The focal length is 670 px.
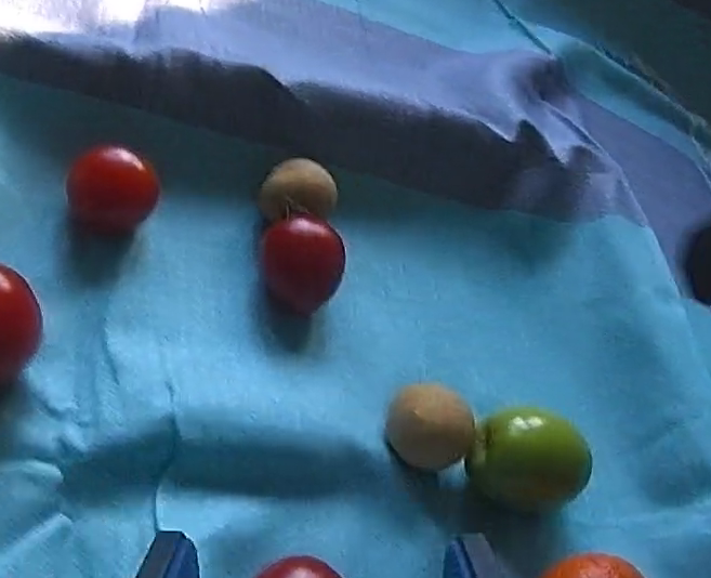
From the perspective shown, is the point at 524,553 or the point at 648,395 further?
the point at 648,395

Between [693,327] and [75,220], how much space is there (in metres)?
0.299

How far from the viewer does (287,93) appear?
232mm

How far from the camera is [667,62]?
0.574m

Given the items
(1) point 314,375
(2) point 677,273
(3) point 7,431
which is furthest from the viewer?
(2) point 677,273

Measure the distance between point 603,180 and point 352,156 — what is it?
0.126m

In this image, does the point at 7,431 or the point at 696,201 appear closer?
the point at 7,431

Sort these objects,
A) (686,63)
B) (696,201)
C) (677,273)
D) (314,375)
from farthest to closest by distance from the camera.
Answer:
(686,63) → (696,201) → (677,273) → (314,375)

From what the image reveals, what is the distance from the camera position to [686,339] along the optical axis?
251 mm

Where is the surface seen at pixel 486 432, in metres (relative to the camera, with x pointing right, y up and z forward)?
(0.039, -0.042, 0.192)

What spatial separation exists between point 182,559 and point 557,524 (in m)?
0.144

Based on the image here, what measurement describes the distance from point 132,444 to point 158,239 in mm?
74

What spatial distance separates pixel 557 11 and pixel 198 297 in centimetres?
44.8

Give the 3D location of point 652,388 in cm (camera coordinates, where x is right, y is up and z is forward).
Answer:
(11.6, -3.6, 24.0)

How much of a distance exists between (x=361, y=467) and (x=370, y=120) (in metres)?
0.133

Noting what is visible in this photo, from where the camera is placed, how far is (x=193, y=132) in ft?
0.726

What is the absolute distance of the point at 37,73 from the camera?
7.59 inches

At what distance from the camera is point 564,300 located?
10.61 inches

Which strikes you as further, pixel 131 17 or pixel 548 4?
pixel 548 4

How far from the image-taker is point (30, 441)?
0.481 feet

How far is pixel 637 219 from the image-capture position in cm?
29.0

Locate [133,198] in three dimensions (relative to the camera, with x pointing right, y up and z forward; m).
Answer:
(-0.065, 0.028, 0.188)

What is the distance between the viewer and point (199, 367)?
17.7 cm
